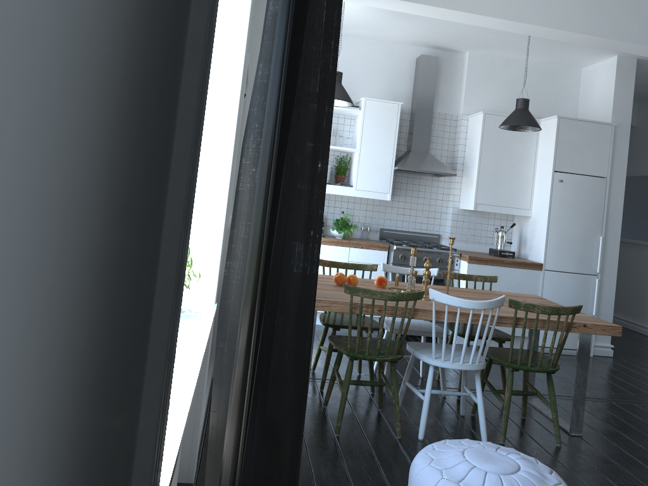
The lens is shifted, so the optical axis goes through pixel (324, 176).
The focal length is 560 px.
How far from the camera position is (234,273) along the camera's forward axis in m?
1.12

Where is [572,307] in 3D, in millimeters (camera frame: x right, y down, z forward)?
(1441, 762, 3233)

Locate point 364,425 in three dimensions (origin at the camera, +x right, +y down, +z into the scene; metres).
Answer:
(0.24, 1.44, 3.22)

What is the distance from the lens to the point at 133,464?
75cm

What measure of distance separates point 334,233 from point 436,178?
4.58 ft

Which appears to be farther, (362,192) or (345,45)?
(345,45)

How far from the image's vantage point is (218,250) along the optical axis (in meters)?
2.43

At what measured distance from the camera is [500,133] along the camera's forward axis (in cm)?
586

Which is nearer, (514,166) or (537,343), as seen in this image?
(537,343)

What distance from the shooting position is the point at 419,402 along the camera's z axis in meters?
3.72

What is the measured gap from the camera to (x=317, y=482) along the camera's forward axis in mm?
2518

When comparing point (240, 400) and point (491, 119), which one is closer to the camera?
point (240, 400)

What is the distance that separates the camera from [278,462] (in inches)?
18.2

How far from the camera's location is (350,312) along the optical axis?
3.08 metres

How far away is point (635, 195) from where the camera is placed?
25.0ft

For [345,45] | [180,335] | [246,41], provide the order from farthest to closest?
[345,45]
[246,41]
[180,335]

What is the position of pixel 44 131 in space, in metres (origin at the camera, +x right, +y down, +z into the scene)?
(-0.15, -0.02, 0.29)

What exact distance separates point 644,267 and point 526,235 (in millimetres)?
2519

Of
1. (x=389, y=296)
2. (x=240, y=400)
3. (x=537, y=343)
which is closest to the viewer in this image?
(x=240, y=400)

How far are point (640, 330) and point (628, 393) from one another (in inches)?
127

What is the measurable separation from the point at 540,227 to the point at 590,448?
8.98 ft

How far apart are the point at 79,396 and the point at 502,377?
4.02 metres

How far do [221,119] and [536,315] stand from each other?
2.11 m
